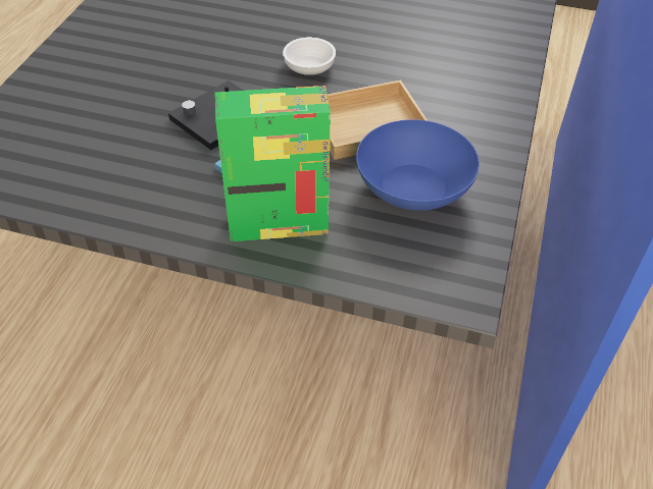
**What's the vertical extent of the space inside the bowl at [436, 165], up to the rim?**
0.05 meters.

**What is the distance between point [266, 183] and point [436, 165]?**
0.29 meters.

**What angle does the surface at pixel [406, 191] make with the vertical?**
90 deg.

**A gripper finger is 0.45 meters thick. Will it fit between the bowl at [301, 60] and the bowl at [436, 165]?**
No.

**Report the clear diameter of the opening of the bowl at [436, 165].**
0.17 meters.

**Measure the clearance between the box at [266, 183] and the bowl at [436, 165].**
0.05 meters.

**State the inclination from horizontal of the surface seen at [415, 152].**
42 deg.

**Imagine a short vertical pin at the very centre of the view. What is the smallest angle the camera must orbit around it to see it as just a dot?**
42 deg.

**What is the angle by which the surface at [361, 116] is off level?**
0 deg.

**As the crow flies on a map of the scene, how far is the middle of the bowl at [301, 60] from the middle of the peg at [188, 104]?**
0.24 meters.

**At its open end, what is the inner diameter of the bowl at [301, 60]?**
0.08 meters.

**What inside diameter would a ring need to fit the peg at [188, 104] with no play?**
0.02 meters.

